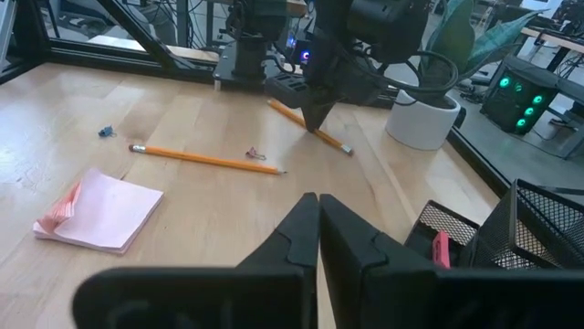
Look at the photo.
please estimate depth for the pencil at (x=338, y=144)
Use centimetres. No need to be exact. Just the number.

44

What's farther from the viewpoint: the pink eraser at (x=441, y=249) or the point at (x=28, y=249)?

pink eraser at (x=441, y=249)

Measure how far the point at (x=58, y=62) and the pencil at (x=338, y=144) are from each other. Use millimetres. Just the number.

498

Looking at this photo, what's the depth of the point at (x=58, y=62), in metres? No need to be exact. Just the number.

0.51

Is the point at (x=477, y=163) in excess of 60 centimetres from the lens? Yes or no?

No.

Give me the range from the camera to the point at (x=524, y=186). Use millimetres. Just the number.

249

